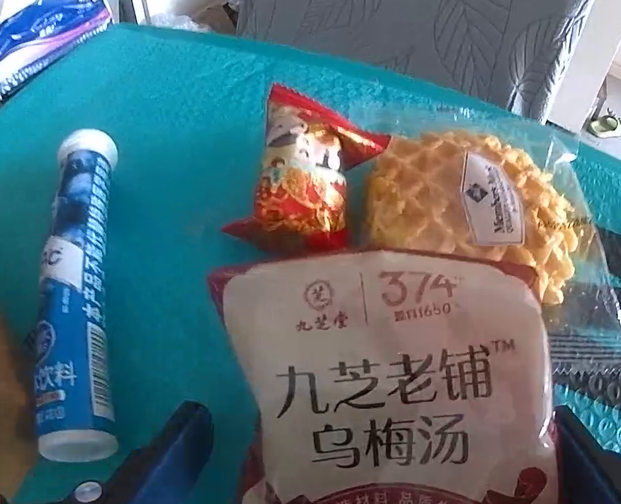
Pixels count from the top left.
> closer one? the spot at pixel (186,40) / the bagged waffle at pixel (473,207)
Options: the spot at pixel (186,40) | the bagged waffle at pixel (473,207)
the bagged waffle at pixel (473,207)
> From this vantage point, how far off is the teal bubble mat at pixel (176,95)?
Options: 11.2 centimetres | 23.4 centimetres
23.4 centimetres
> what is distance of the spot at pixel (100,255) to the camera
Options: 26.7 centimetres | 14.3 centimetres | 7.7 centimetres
14.3 centimetres
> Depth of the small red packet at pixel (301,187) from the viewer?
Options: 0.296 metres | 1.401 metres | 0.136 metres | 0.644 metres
0.136 metres
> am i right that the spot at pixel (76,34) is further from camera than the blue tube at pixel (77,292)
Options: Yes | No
Yes
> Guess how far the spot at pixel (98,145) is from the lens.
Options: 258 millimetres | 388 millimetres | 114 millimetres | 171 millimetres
171 millimetres
